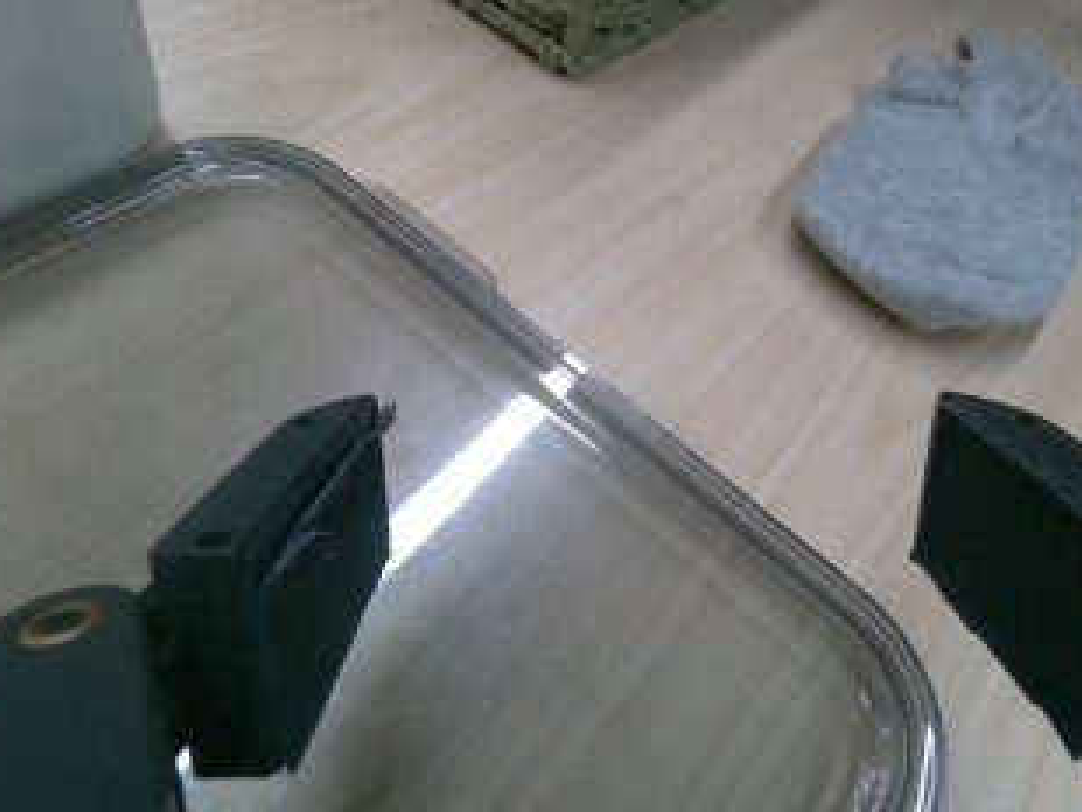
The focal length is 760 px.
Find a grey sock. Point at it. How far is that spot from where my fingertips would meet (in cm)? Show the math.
Where the fingertips would meet: pixel (647, 442), depth ≈ 11.4 cm
Grey sock: pixel (961, 183), depth ≈ 22.8 cm
Ahead = object depth - fingertip depth = 22.8 - 11.4 = 11.4 cm
Right of the fingertips ≈ 10.4 cm
Down from the fingertips ≈ -7.0 cm
Straight-line distance = √(ahead² + right² + down²) = √(11.4² + 10.4² + (-7.0)²) = 16.9 cm
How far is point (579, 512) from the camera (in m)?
0.15
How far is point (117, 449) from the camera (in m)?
0.14
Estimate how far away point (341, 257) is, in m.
0.17
